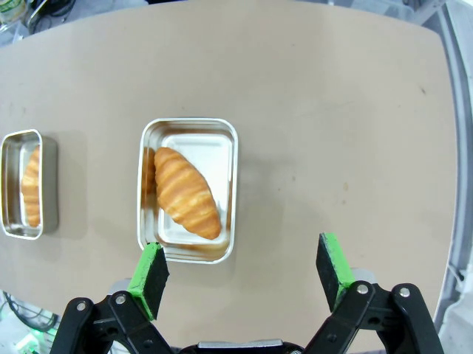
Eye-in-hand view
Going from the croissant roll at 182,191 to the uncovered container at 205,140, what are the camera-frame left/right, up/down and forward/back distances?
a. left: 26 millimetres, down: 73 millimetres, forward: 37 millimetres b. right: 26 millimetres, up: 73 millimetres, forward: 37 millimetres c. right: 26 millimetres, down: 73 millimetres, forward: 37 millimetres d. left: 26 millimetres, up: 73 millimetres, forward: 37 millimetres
b. right: 26 millimetres, up: 73 millimetres, forward: 37 millimetres
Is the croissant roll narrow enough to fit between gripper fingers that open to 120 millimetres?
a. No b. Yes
b. Yes
